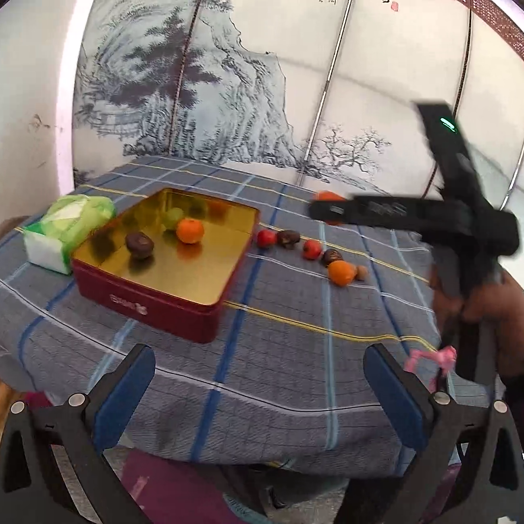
Operator: Quick one: is the orange fruit at (190, 231) under 2.2 cm wide?
[A] No
[B] Yes
Robot: A
Operator: Depth to the orange fruit at (190, 231), please.
[A] 57.6 cm
[B] 33.6 cm
[C] 19.7 cm
Robot: B
